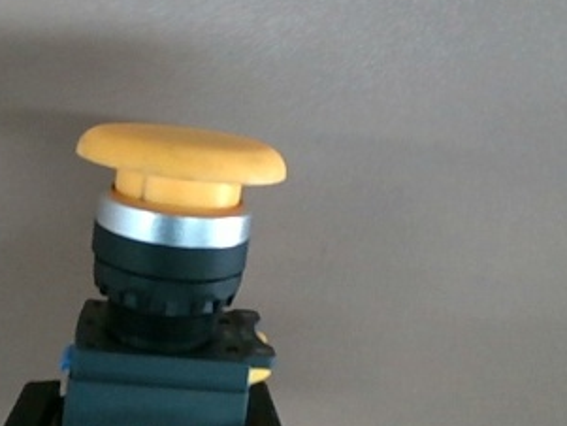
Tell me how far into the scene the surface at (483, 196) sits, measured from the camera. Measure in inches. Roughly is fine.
8 inches
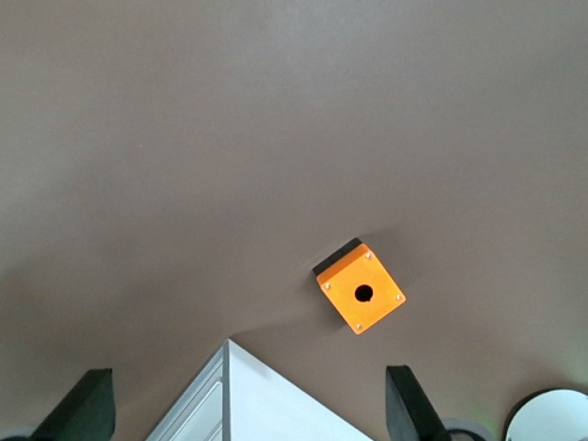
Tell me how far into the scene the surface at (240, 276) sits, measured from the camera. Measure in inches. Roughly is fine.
23 inches
